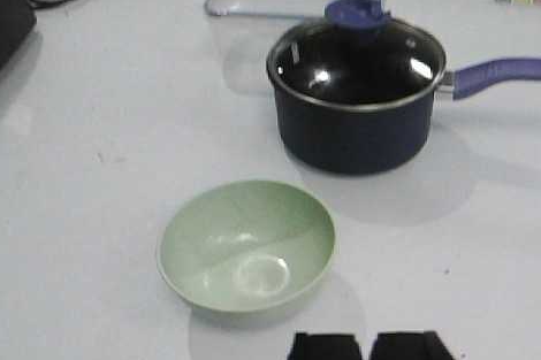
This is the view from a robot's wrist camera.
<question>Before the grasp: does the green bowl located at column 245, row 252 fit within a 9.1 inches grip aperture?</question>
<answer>yes</answer>
